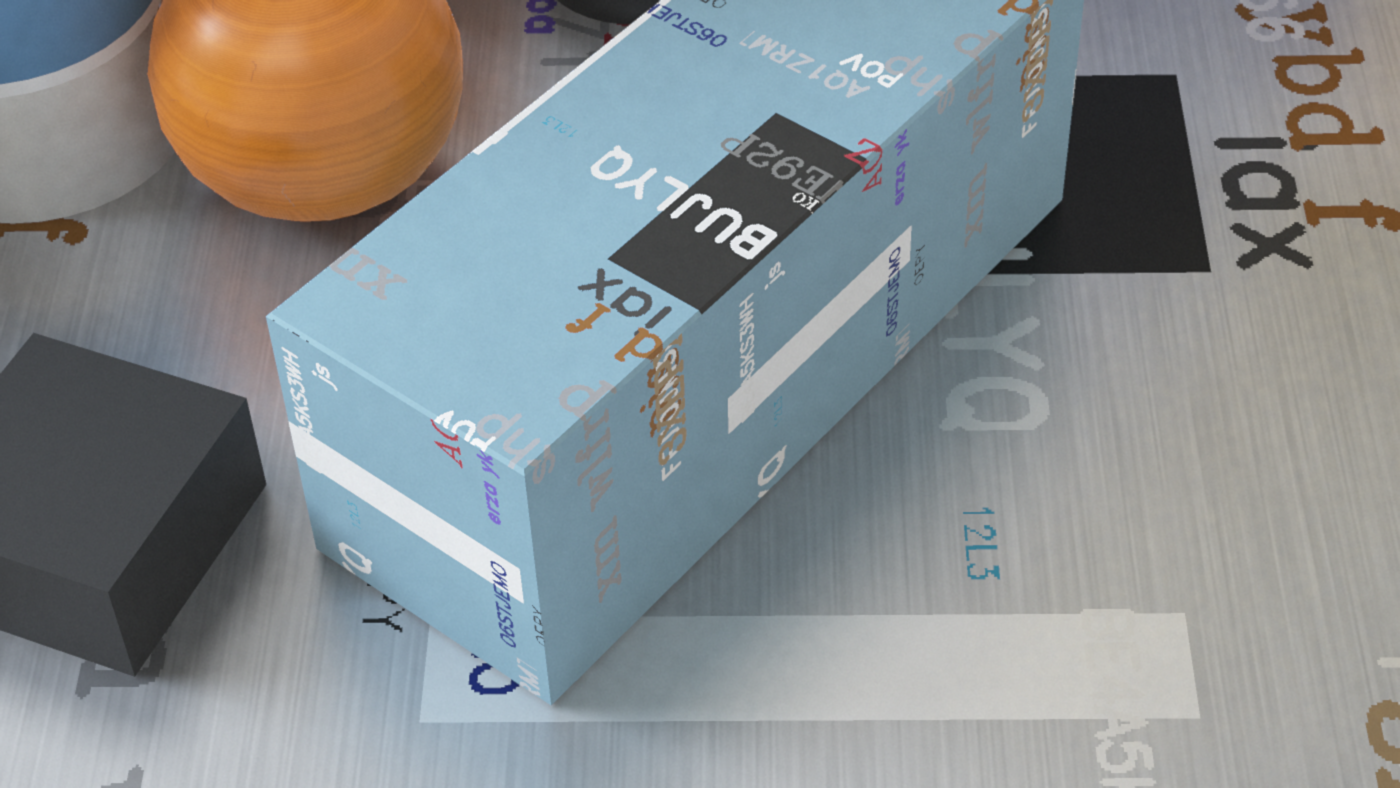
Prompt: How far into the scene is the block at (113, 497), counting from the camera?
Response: 20.7 inches

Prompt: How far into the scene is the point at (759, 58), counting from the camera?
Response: 21.4 inches

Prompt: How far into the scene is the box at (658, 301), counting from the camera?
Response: 19.5 inches

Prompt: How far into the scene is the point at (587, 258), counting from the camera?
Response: 19.8 inches

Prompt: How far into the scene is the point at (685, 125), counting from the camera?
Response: 20.9 inches

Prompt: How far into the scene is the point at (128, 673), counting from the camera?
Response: 20.8 inches

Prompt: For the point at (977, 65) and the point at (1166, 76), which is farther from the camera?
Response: the point at (1166, 76)

